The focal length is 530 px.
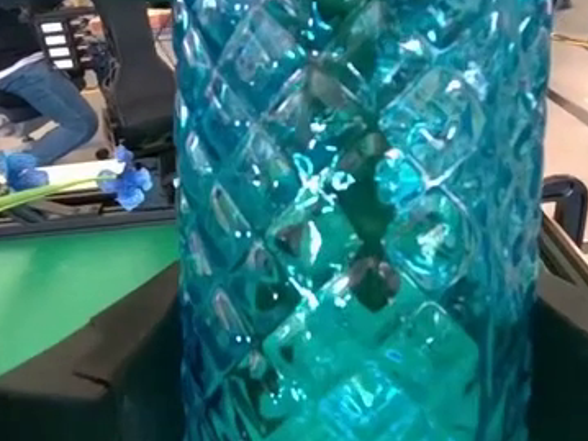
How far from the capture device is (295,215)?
0.069 meters

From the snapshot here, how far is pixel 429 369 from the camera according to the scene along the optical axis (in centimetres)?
7.2

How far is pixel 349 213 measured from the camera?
6.8cm

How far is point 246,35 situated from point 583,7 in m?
4.875

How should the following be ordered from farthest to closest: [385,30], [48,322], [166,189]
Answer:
[166,189], [48,322], [385,30]

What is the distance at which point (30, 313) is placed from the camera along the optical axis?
0.477m

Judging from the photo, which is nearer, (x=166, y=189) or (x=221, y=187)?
(x=221, y=187)

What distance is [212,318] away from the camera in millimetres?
76

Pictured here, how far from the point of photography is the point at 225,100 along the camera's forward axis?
70 mm

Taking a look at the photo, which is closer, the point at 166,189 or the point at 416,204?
the point at 416,204

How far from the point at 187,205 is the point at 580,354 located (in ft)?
0.187

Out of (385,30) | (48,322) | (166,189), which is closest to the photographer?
(385,30)

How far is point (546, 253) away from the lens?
462 mm

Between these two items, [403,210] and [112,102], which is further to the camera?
[112,102]

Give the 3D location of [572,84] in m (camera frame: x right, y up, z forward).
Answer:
(1.676, 0.822, 3.181)

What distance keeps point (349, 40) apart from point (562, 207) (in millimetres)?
506

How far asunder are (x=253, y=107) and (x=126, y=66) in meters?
0.465

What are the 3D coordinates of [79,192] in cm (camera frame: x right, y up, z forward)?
(-25.9, 3.4, 62.8)

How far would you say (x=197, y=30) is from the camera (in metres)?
0.070

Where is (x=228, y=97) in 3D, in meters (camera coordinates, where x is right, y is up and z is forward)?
(-0.009, 0.016, 0.069)

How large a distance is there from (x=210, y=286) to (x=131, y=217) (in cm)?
53.2

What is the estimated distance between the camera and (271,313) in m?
0.072

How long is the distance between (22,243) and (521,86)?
24.00 inches
